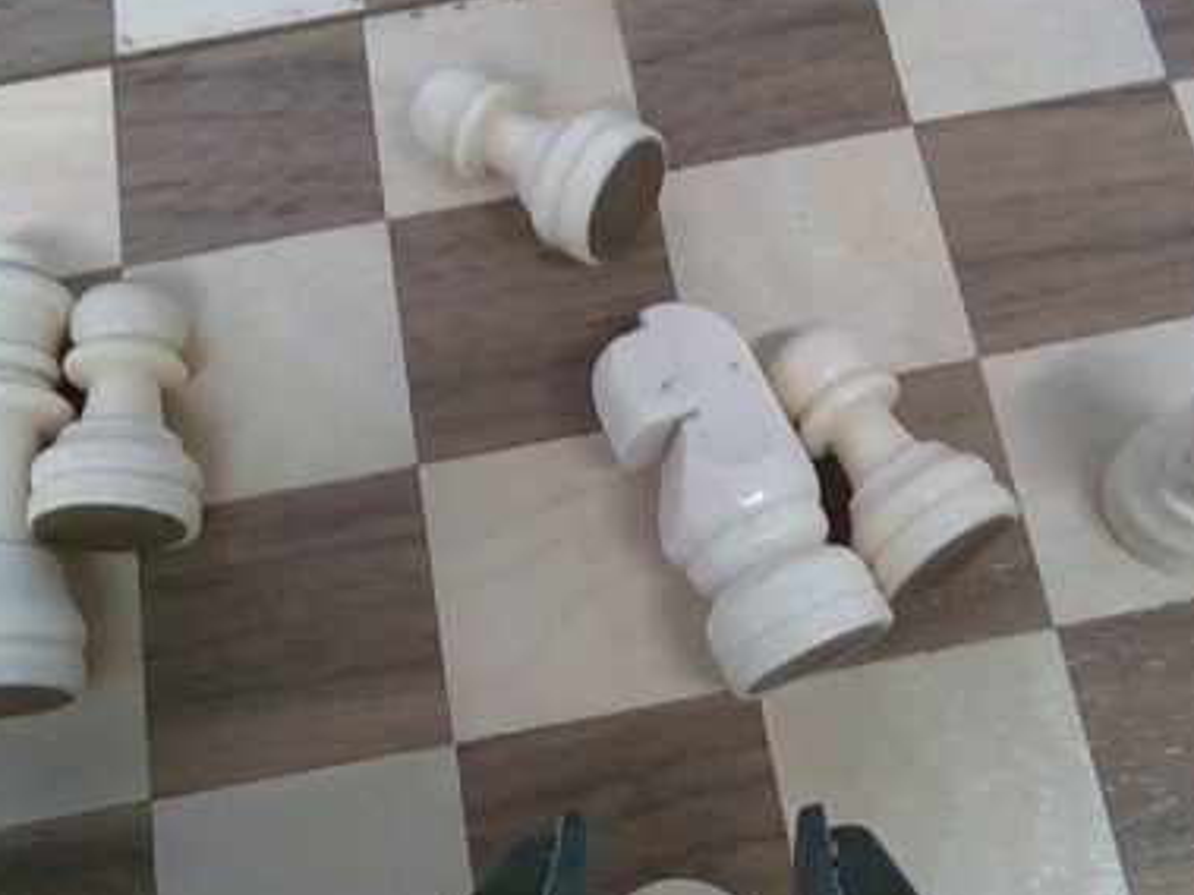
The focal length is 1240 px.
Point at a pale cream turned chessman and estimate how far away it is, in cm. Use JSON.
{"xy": [593, 165], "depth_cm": 12.4}
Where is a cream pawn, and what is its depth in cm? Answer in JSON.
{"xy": [114, 486], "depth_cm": 11.8}
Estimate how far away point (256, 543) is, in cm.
12.9
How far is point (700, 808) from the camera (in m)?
0.12
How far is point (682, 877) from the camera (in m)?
0.08
